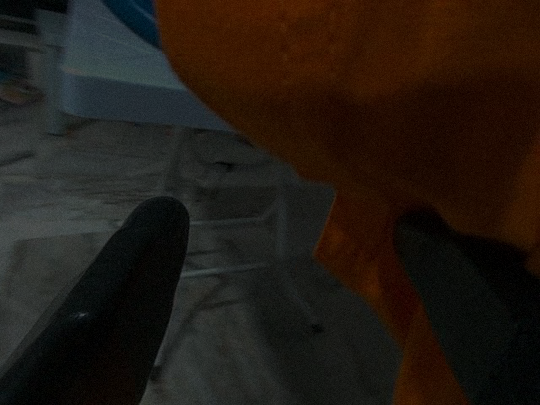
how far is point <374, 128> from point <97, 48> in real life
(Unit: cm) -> 45.3 centimetres
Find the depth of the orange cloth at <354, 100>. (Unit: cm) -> 5.8 centimetres
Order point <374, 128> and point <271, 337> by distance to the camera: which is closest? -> point <374, 128>
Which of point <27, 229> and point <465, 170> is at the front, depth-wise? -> point <465, 170>
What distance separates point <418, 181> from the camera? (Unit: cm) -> 6.7 centimetres
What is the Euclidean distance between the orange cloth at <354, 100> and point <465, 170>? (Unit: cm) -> 2.5 centimetres
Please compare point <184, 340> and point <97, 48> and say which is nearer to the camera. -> point <97, 48>
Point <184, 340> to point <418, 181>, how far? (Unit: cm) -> 92.4 centimetres
